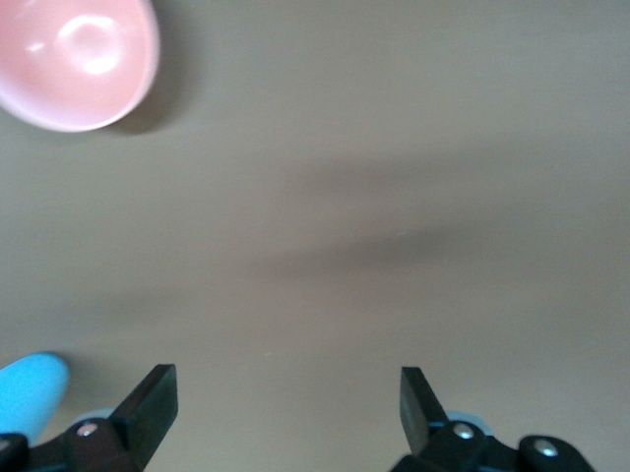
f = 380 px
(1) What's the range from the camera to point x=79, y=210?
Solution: approx. 37.0cm
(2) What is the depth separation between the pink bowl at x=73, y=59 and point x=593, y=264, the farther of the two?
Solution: approx. 11.9cm
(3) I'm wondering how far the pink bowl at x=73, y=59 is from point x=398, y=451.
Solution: approx. 56.5cm
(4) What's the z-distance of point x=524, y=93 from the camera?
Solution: approx. 37.8cm
